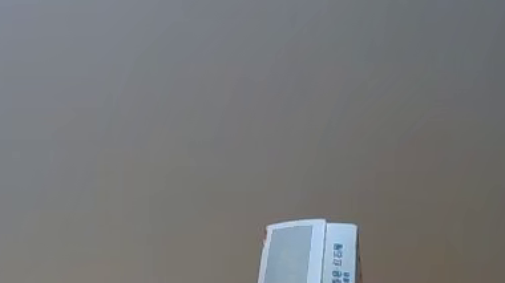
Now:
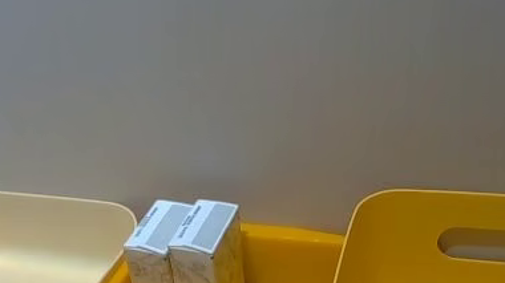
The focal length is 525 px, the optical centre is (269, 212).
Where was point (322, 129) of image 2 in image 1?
out of view
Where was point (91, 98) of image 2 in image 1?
[71, 265]
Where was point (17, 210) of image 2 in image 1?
out of view
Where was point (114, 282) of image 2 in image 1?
out of view
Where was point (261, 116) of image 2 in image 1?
out of view
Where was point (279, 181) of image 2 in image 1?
out of view
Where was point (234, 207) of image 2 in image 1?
out of view
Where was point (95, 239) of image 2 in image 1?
out of view
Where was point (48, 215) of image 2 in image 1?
out of view
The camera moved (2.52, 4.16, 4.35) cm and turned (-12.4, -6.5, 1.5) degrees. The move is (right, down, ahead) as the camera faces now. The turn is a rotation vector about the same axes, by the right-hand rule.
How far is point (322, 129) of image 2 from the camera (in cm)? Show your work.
In image 1: out of view, so can't triangulate
Depth ≈ 37.6 cm
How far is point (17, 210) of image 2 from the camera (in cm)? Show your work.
In image 1: out of view, so can't triangulate
Depth ≈ 51.0 cm
